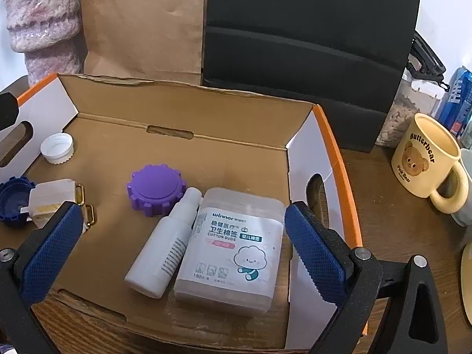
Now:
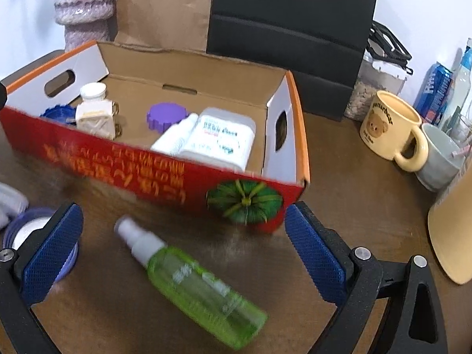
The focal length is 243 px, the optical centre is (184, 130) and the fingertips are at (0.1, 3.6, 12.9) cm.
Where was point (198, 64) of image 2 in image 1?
[193, 99]
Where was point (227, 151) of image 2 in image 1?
[250, 274]
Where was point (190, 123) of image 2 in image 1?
[189, 209]
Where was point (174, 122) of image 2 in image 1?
[166, 202]
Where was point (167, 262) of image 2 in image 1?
out of view
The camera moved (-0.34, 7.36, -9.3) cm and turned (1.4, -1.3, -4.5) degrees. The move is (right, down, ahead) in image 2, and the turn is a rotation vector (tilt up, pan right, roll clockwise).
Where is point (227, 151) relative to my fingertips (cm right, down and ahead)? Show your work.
Match in image 1: (250, 274)
Lens distortion: too large to triangulate
Estimated depth ≈ 21.4 cm
Right of the camera = (x - centre x) × depth / focal length = (227 - 184) × 21.4 / 243 = 3.8 cm
Down from the camera = (y - centre y) × depth / focal length = (151 - 130) × 21.4 / 243 = 1.8 cm
From the fingertips = (right, down, depth) - fingertips = (3.8, 1.8, 21.4) - (0.1, 3.6, 12.9) = (3.7, -1.8, 8.5) cm
Would the fingertips close on that exact spot? no
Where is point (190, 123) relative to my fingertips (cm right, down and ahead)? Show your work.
Match in image 1: (189, 209)
Lens distortion: small
Without the rotation = (189, 209) rotated by (-1.4, 1.3, 4.5) degrees = (188, 216)
Disparity in y = 216 - 123 = 93 px
Pixels from centre = 216 - 130 = 86 px
Depth = (focal length × move down - pixels from centre × move ahead) / disparity = (243 × 7.36 - 86 × (-9.3)) / 93 = (1788.48 - (-799.8)) / 93 = 2588.28 / 93 = 27.8 cm
Right of the camera = (x - centre x) × depth / focal length = (190 - 184) × 27.8 / 243 = 0.7 cm
Down from the camera = (y - centre y) × depth / focal length = (123 - 130) × 27.8 / 243 = -0.8 cm
From the fingertips = (right, down, depth) - fingertips = (0.7, -0.8, 27.8) - (0.1, 3.6, 12.9) = (0.6, -4.4, 14.9) cm
Would the fingertips close on that exact spot? no
